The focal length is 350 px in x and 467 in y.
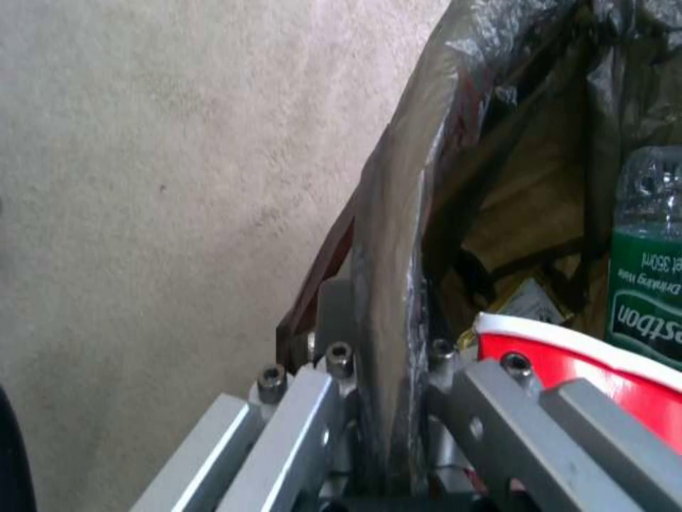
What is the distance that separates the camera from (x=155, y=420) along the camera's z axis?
33.9 cm

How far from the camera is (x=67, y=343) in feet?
1.07

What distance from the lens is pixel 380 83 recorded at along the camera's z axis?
1.455ft

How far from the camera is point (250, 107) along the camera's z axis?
395mm

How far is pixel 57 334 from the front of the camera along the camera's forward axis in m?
0.33

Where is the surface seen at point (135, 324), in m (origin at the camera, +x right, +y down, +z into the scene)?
(-0.198, 0.049, 0.336)

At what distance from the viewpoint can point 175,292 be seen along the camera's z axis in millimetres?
343

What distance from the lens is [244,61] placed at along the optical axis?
39.9 centimetres

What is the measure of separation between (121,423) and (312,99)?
32.6 centimetres

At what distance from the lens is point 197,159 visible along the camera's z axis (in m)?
0.37

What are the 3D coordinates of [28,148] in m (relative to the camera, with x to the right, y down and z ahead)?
(-0.304, -0.079, 0.337)

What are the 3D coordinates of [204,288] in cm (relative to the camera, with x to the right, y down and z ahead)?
(-13.6, 2.4, 35.1)

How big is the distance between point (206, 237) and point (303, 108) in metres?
0.16

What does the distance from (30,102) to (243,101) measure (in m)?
0.20

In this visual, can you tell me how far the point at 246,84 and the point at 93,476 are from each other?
0.33 meters

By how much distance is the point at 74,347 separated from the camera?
327mm

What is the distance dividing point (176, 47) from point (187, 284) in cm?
19.5

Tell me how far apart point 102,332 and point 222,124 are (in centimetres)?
19.6
